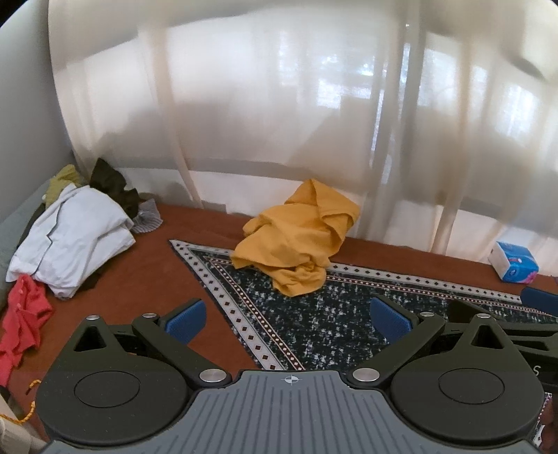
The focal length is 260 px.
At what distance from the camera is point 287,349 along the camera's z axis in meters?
0.387

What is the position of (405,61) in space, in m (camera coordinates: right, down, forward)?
(0.209, -0.317, 0.359)

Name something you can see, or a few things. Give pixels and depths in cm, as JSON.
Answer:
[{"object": "crumpled yellow garment", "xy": [296, 240], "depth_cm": 48.2}]

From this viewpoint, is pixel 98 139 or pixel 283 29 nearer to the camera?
pixel 283 29

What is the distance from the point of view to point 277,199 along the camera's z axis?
0.630m

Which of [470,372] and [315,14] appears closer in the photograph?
[470,372]

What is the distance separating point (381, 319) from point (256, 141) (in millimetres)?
500

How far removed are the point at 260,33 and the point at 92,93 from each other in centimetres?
52.4

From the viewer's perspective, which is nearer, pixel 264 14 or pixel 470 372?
pixel 470 372

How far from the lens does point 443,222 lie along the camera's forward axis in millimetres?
542

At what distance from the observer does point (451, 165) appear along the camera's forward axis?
455mm

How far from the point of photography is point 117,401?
4.3 cm

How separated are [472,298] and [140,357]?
1.964ft

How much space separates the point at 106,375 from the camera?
0.051 m

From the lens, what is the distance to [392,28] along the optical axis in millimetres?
324

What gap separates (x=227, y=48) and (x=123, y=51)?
293mm

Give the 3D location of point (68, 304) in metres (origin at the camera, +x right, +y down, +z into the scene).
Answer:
(-0.481, 0.143, 0.406)

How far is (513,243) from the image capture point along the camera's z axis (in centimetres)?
51.6
